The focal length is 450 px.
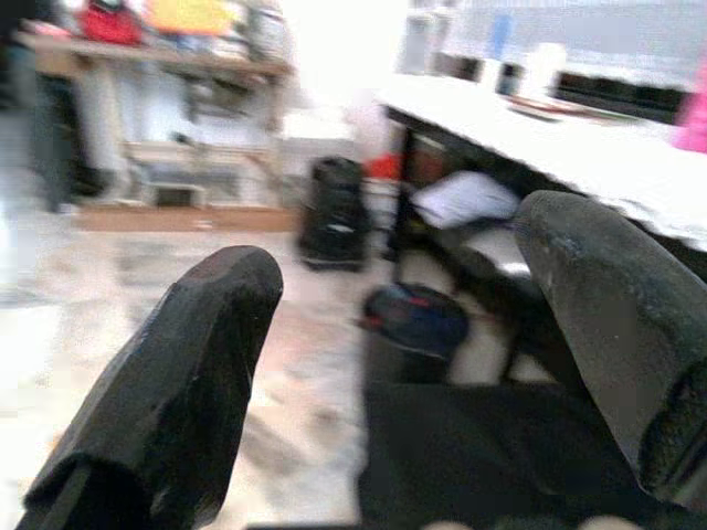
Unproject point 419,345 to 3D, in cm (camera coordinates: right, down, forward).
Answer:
(14.4, 19.4, 99.3)

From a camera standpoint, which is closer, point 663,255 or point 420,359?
point 663,255

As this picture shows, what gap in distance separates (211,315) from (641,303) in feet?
0.208

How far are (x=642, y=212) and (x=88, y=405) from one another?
861mm

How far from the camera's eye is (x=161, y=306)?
76 mm

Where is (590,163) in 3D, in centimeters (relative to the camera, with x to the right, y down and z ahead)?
(44.5, -17.6, 84.5)

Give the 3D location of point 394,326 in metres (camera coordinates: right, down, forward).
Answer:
(0.093, 0.156, 1.020)

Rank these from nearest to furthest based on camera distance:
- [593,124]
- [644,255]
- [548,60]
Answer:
[644,255]
[593,124]
[548,60]

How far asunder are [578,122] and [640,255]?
955 millimetres

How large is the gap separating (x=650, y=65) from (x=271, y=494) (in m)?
1.245

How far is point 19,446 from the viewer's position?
934mm

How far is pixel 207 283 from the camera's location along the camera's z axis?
7.6cm

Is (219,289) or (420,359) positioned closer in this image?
(219,289)

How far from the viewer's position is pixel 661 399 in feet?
0.207

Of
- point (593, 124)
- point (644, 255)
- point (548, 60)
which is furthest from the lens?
point (548, 60)

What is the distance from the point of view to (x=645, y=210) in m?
0.747

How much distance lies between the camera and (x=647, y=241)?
7.8 centimetres

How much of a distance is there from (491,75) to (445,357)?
79.7 cm

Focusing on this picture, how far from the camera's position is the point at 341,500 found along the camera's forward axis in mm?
915

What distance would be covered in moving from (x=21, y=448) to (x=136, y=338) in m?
1.150

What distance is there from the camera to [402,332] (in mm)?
1011

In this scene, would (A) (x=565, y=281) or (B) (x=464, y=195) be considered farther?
(B) (x=464, y=195)

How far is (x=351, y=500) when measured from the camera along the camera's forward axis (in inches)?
36.15
